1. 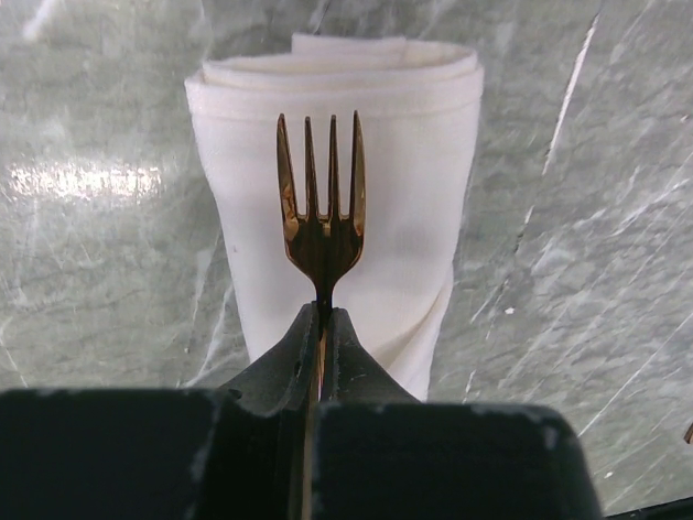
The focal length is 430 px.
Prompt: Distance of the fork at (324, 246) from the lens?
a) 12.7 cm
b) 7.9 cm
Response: a

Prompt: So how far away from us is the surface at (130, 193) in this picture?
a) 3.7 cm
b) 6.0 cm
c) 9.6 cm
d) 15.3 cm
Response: d

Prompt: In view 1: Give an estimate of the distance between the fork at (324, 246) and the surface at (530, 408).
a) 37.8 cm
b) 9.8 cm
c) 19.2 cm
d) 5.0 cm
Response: b

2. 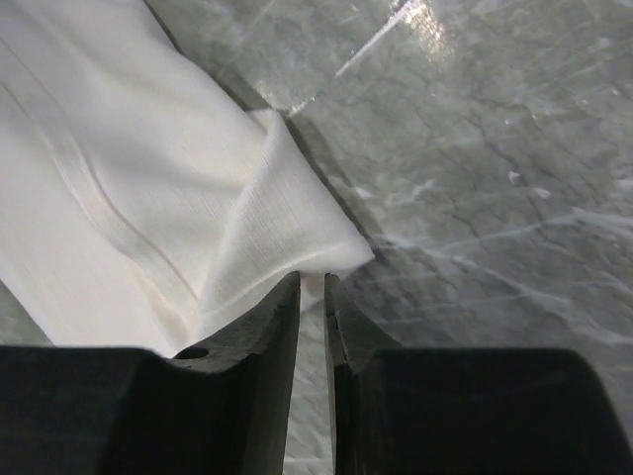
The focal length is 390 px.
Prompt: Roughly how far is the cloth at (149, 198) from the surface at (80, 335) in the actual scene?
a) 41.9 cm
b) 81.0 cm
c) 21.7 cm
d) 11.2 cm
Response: d

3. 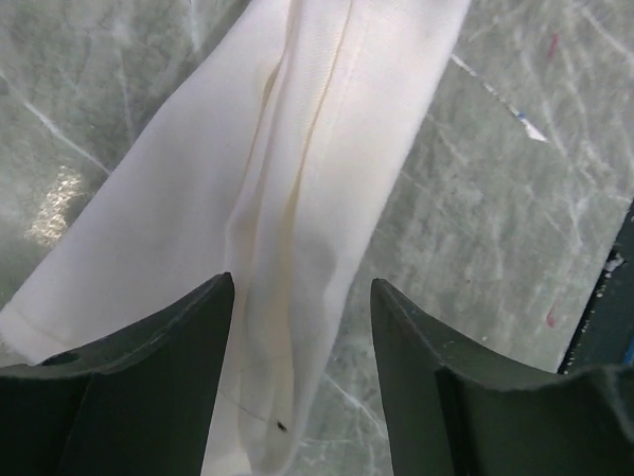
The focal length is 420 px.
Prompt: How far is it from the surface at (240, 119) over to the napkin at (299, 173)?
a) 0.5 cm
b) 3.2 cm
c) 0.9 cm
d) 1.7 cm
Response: b

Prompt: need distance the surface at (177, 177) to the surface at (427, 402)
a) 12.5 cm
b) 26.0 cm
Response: a

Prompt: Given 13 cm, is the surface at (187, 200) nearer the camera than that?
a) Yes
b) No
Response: b

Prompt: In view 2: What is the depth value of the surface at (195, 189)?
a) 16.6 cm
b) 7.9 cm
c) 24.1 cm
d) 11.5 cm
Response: a

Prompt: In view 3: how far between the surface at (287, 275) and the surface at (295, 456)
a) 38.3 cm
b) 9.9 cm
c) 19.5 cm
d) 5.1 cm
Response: b

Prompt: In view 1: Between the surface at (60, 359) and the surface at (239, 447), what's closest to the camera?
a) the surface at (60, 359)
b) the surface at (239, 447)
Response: b

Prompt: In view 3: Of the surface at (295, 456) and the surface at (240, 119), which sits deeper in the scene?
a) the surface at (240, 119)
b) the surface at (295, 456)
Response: b

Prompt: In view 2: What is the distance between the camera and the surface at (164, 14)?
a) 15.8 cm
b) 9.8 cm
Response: a

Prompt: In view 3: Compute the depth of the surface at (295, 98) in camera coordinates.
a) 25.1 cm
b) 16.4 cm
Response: b

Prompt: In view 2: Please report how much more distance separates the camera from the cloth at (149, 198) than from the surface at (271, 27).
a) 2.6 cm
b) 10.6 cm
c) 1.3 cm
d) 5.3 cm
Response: a

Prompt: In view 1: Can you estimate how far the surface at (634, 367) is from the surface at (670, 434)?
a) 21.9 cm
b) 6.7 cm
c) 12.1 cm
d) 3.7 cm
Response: c

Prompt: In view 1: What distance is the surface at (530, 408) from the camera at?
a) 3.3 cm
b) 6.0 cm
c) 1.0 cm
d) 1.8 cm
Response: a

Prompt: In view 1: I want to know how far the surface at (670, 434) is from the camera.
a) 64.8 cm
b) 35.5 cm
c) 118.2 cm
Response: b

